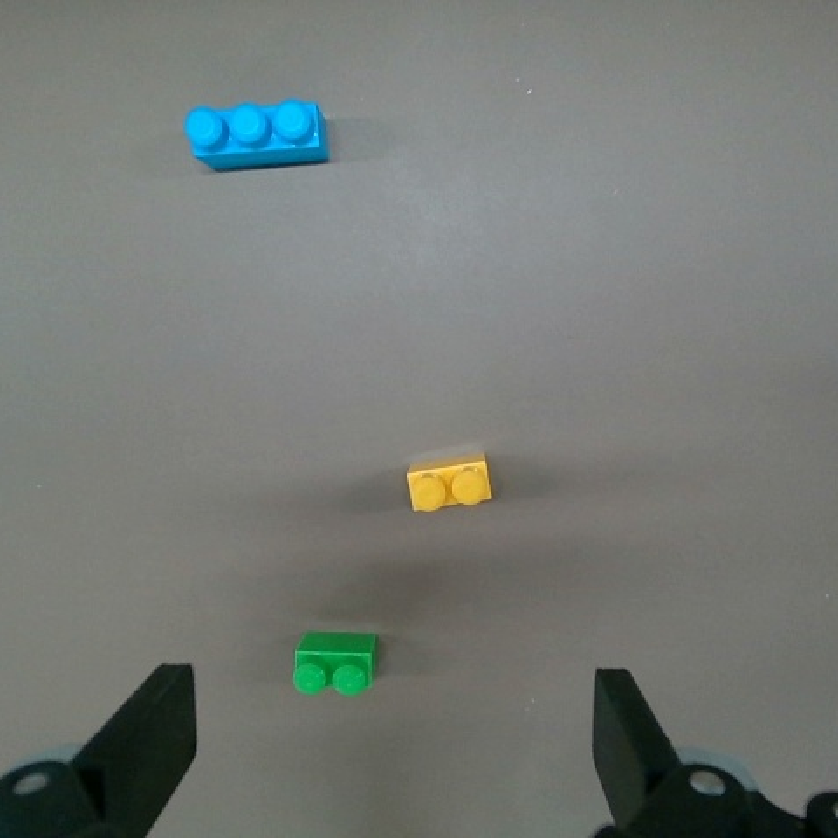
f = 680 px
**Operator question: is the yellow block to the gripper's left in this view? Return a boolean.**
false

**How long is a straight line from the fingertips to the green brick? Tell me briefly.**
The green brick is 41.1 cm away.

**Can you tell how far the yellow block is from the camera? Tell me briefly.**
The depth is 51.2 cm.

